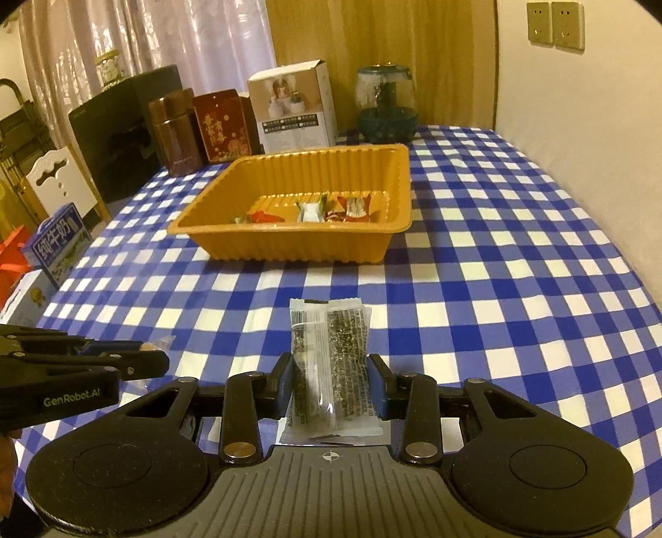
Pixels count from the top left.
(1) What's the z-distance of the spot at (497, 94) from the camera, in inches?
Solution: The depth is 21.9 inches.
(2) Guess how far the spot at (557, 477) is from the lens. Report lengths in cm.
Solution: That's 3.9 centimeters.
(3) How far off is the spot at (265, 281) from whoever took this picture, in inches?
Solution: Somewhere near 13.1 inches.
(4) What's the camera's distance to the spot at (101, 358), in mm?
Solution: Roughly 130 millimeters.
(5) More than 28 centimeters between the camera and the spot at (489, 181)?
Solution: yes
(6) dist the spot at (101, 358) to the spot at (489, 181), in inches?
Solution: Just about 20.9 inches.
